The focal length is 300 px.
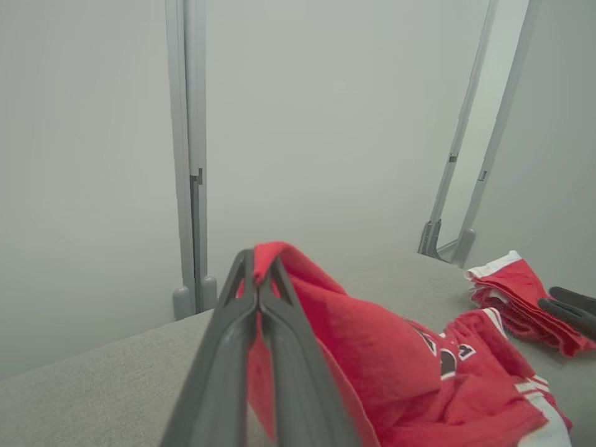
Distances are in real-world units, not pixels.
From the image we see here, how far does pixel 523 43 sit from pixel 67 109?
1.21 m

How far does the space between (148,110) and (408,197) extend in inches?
35.49

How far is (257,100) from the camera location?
644 mm

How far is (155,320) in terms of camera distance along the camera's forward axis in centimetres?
63.3

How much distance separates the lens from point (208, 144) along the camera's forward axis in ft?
1.99

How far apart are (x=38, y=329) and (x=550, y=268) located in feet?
4.37

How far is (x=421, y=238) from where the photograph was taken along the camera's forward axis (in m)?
1.29

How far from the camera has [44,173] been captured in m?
0.43

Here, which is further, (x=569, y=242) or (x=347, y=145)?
(x=569, y=242)

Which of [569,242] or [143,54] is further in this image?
[569,242]

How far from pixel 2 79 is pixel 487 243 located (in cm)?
134.3

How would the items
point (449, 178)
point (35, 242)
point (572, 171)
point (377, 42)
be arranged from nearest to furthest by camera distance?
point (35, 242), point (377, 42), point (572, 171), point (449, 178)

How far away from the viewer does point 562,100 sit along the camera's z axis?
35.97 inches

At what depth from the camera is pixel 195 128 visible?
579mm

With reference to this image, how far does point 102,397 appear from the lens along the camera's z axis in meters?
0.26

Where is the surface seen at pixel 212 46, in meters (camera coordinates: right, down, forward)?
(-0.155, -0.324, 0.552)

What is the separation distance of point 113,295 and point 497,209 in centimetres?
118.5

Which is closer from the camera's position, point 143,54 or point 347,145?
point 143,54

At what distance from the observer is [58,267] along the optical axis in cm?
47.7

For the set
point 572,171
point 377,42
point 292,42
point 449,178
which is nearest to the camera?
point 292,42

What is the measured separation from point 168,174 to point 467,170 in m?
1.06

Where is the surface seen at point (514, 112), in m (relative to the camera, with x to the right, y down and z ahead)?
(0.674, -0.347, 1.019)

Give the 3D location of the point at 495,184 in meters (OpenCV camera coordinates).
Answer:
(0.661, -0.129, 1.094)
